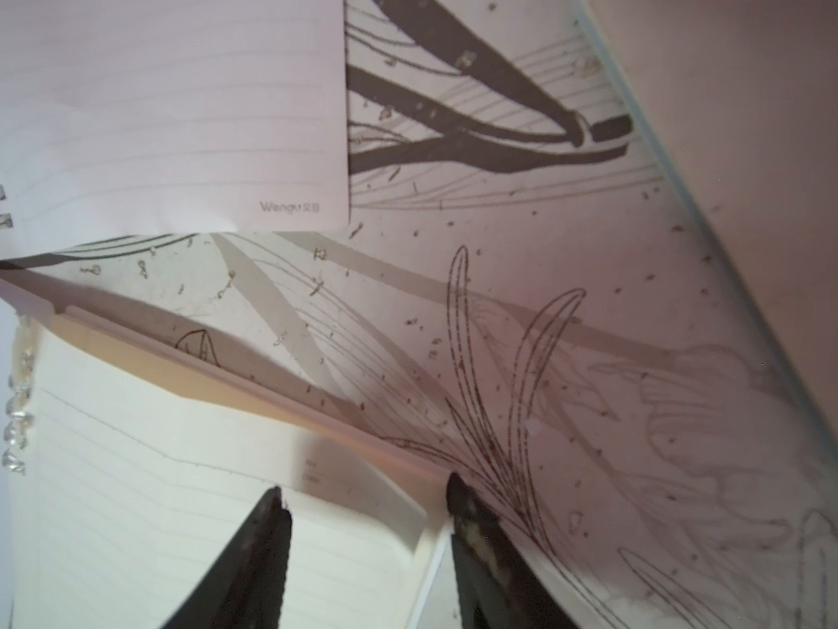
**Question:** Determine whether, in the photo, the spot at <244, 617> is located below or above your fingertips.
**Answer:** below

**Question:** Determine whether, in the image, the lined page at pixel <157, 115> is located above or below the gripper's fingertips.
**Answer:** above

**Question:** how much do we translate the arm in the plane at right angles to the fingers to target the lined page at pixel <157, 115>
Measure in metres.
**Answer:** left by 0.068 metres / up by 0.089 metres

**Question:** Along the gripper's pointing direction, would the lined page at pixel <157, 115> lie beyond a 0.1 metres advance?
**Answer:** no

